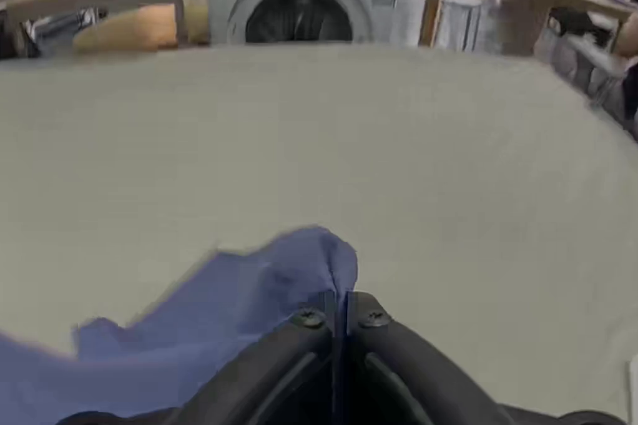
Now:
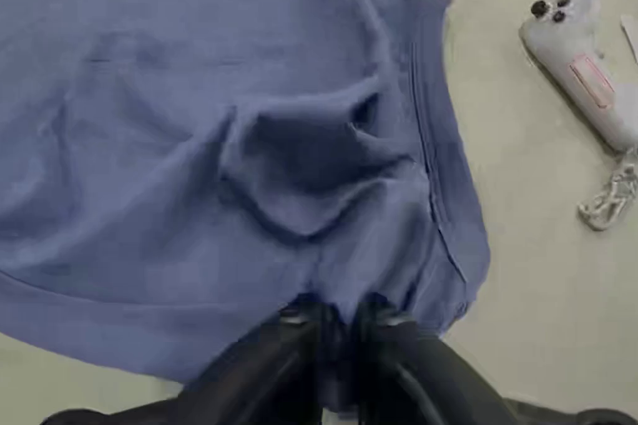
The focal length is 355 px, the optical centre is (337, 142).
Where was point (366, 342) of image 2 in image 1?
on the gripper
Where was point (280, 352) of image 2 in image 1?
on the gripper
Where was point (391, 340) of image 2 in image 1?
on the gripper
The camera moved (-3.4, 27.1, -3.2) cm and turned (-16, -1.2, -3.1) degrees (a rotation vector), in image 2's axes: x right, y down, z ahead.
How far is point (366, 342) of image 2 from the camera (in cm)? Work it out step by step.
Same point in image 1: it moves with the camera, so can't triangulate
Estimated depth ≈ 8.3 cm
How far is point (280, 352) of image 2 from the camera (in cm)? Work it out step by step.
Same point in image 1: it moves with the camera, so can't triangulate
Estimated depth ≈ 7.5 cm
